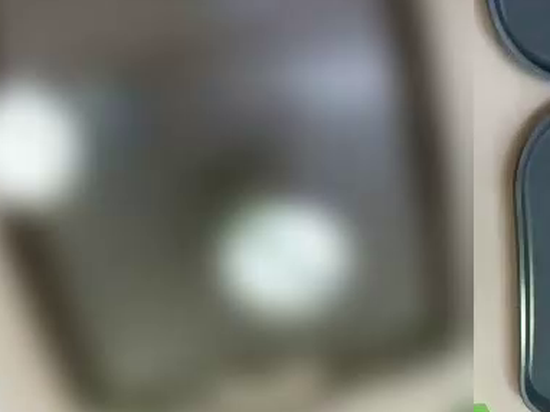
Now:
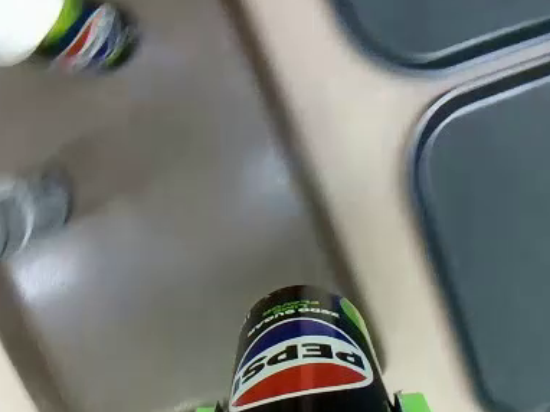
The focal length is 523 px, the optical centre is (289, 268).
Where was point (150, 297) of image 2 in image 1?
[217, 247]
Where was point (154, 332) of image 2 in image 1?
[212, 286]
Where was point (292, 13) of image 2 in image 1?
out of view
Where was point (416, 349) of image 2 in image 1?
[477, 334]
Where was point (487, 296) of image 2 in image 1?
out of view
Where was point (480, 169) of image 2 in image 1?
out of view
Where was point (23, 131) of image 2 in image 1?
[92, 27]
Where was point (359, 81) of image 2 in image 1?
[492, 63]
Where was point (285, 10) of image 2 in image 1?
out of view
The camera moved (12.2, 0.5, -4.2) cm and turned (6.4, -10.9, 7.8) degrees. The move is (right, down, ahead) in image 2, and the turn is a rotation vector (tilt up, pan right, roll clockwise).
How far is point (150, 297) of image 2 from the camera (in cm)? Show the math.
Same point in image 1: (217, 247)
Lens distortion: small
Corrected for the turn = (217, 247) rotated by (-6.4, 10.9, -7.8) degrees = (319, 309)
Disparity in x = 319 - 150 = 169 px
Pixels from centre = 319 - 289 = 30 px
Depth = (focal length * move right - pixels from centre * move ahead) / disparity = (523 * 12.2 - 30 * (-4.2)) / 169 = (6380.6 - (-126)) / 169 = 6506.6 / 169 = 38.5 cm
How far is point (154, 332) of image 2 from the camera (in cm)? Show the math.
Same point in image 1: (212, 286)
Lens distortion: small
Corrected for the turn = (212, 286) rotated by (-6.4, 10.9, -7.8) degrees = (319, 348)
Disparity in x = 319 - 154 = 165 px
Pixels from centre = 319 - 289 = 30 px
Depth = (focal length * move right - pixels from centre * move ahead) / disparity = (523 * 12.2 - 30 * (-4.2)) / 165 = (6380.6 - (-126)) / 165 = 6506.6 / 165 = 39.4 cm
